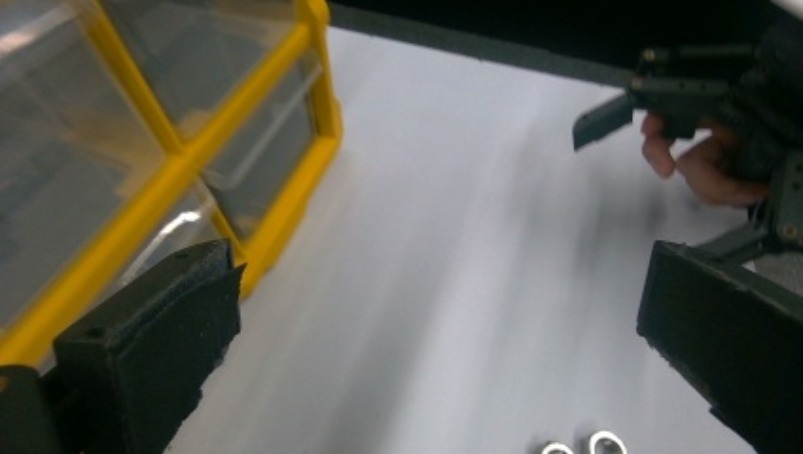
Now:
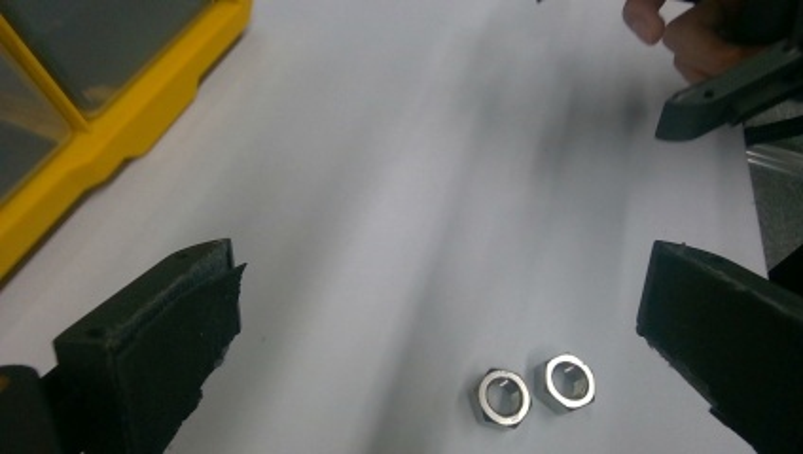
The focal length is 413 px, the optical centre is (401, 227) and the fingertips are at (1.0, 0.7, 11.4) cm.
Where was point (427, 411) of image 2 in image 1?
out of view
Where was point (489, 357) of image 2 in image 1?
[545, 431]
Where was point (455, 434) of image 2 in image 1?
out of view
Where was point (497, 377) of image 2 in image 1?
[553, 449]
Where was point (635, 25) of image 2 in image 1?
[652, 162]
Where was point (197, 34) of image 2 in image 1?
[308, 167]
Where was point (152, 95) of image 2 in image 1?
[282, 222]
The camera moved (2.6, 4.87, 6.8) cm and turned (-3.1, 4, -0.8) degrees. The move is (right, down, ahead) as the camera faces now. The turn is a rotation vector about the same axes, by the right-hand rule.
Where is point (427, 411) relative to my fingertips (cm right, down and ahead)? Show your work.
In image 1: out of view, so can't triangulate
Estimated depth ≈ 16.7 cm
Right of the camera = (x - centre x) · depth / focal length = (427 - 401) · 16.7 / 413 = 1.1 cm
Down from the camera = (y - centre y) · depth / focal length = (411 - 227) · 16.7 / 413 = 7.4 cm
Offset = (right, down, depth) - fingertips = (1.1, 7.4, 16.7) - (1.0, 0.7, 11.4) = (0.1, 6.7, 5.3) cm
Between the fingers? no
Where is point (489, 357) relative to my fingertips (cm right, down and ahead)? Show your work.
In image 1: (545, 431)
Lens distortion: small
Without the rotation = (545, 431) rotated by (3.1, -4, 0.8) degrees = (508, 402)
Disparity in y = 402 - 357 = 45 px
Pixels from centre = 402 - 227 = 175 px
Depth = (focal length · move down - pixels from centre · move ahead) / disparity = (413 · 4.87 - 175 · 6.8) / 45 = (2011.31 - 1190) / 45 = 821.31 / 45 = 18.3 cm
Right of the camera = (x - centre x) · depth / focal length = (489 - 401) · 18.3 / 413 = 3.9 cm
Down from the camera = (y - centre y) · depth / focal length = (357 - 227) · 18.3 / 413 = 5.8 cm
Offset = (right, down, depth) - fingertips = (3.9, 5.8, 18.3) - (1.0, 0.7, 11.4) = (2.9, 5.1, 6.9) cm
Between the fingers? no
